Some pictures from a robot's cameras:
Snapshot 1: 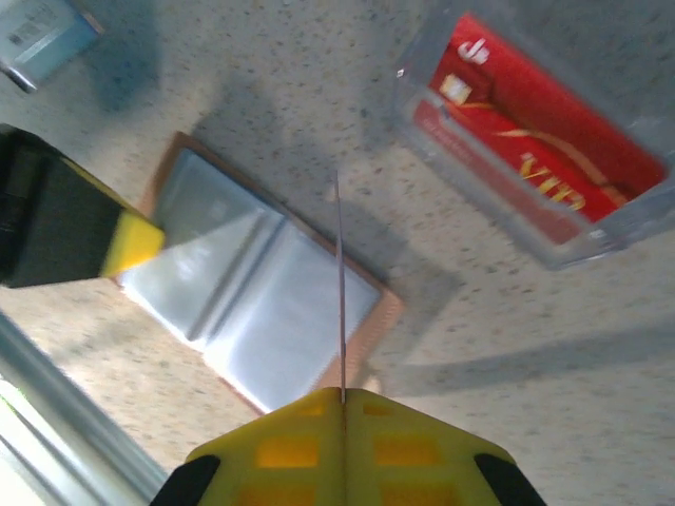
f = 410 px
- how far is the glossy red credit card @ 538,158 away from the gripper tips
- ~11.8 centimetres.
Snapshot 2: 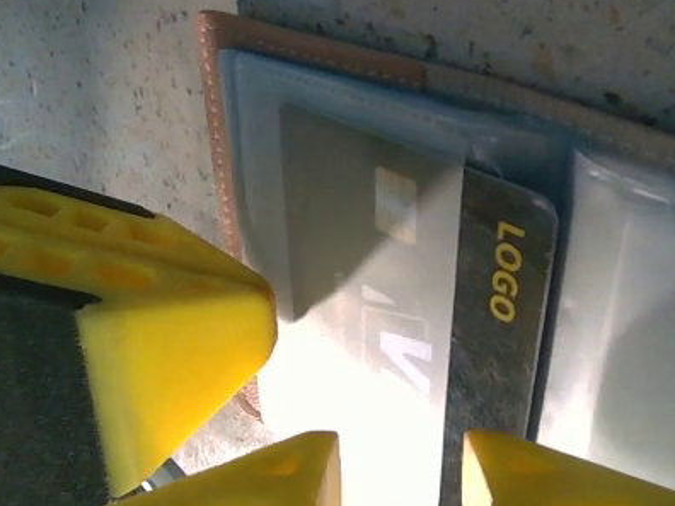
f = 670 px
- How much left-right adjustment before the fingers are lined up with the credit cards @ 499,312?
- Right by 1.4 centimetres.
